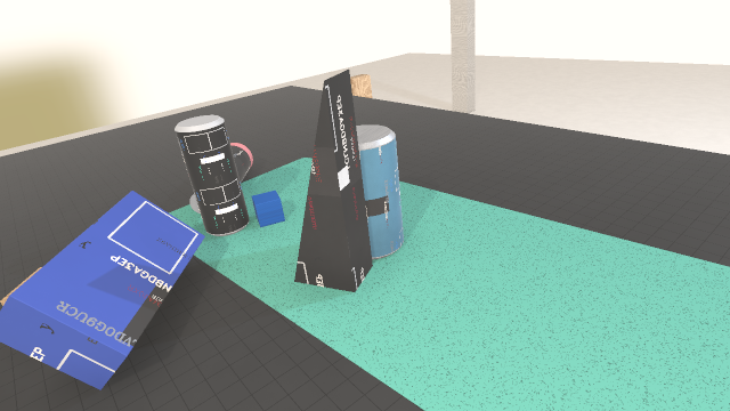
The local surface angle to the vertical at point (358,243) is 0 degrees.
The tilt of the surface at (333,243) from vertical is 0 degrees.
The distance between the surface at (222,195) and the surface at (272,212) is 0.06m.
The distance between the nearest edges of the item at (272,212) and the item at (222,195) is 0.01m.
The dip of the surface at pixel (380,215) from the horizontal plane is 90 degrees.
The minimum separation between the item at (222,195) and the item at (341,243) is 0.12m.
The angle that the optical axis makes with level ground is 26 degrees.
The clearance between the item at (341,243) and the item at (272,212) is 0.10m.
